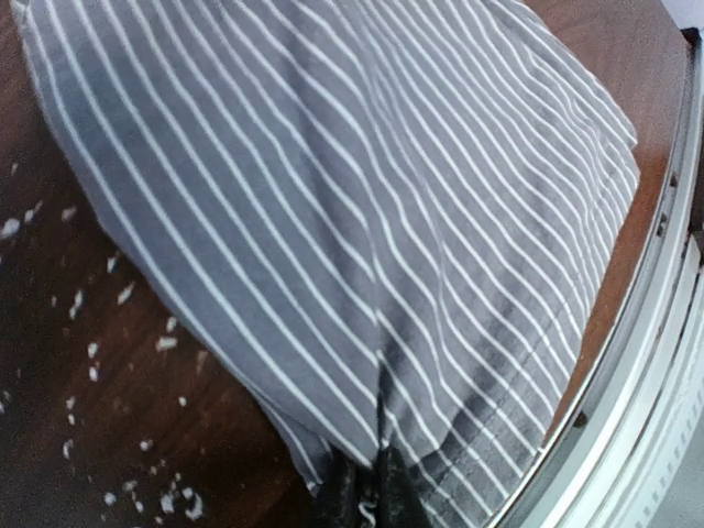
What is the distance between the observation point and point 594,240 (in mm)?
127

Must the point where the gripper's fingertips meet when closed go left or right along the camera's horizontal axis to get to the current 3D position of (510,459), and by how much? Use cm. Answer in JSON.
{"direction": "right", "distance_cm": 4.6}

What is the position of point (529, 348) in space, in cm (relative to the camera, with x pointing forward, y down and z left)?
(10.7, 2.3, -5.3)

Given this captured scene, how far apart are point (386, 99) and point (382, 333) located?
65 millimetres

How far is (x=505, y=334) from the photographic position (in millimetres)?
105

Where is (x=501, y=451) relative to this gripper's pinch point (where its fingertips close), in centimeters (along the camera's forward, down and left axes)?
(0.6, 0.2, -4.2)

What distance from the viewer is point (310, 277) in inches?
3.41

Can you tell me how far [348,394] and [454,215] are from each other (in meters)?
0.06

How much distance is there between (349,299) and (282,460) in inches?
1.91

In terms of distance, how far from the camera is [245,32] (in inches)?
3.32

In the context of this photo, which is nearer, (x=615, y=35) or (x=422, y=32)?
(x=422, y=32)

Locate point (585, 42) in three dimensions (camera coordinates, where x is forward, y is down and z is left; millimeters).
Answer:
(146, -124, -119)

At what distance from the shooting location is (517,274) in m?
0.11

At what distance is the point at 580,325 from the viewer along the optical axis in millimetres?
123

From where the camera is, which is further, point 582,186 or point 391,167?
point 582,186

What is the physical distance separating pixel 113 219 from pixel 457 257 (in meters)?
0.09

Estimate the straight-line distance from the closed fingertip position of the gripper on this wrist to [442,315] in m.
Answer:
0.05

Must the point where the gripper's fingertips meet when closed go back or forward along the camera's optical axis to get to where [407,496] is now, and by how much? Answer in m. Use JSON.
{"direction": "back", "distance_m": 0.025}

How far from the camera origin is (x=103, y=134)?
7.0 cm

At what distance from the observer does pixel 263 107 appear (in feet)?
0.28

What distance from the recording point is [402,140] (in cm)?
9.8

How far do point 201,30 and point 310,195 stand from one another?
0.06 metres

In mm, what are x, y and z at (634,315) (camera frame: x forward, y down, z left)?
(161, 22, -146)

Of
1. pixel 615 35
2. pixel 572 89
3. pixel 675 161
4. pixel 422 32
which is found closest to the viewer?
pixel 422 32

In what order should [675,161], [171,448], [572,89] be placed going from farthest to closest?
[675,161] → [572,89] → [171,448]

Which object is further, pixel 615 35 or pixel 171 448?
pixel 615 35

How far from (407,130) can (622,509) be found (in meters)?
0.23
